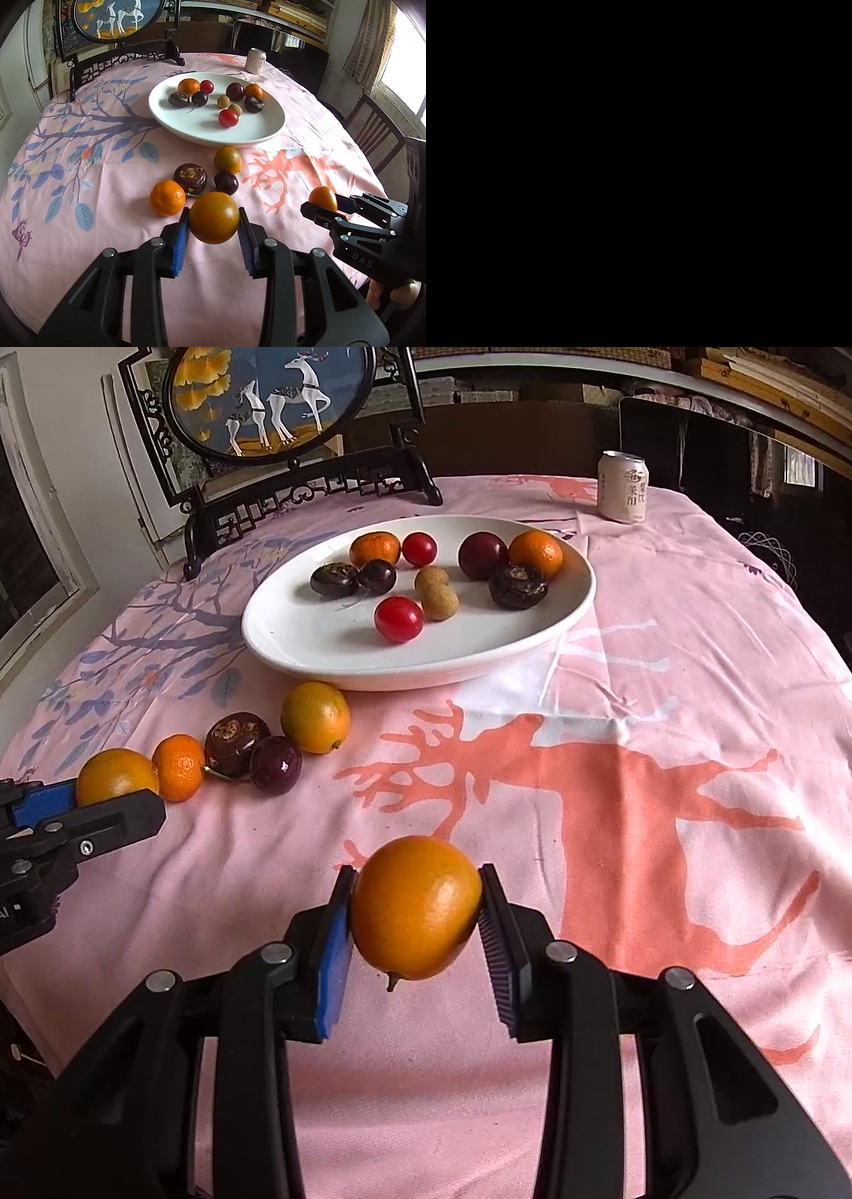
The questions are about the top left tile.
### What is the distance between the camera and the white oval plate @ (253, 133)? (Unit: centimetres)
The white oval plate @ (253, 133) lies at roughly 27.0 centimetres from the camera.

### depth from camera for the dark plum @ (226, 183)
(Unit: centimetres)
The z-distance from the camera to the dark plum @ (226, 183) is 18.6 centimetres.

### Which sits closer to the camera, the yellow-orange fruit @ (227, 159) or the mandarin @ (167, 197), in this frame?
Of the two, the yellow-orange fruit @ (227, 159) and the mandarin @ (167, 197), the one nearest the camera is the mandarin.

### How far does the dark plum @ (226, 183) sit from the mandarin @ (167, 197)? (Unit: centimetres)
Going straight from the mandarin @ (167, 197) to the dark plum @ (226, 183) covers 6.8 centimetres.

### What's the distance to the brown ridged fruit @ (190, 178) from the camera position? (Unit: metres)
In this image, the depth of the brown ridged fruit @ (190, 178) is roughly 0.187 metres.

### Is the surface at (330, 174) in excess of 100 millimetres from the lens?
Yep

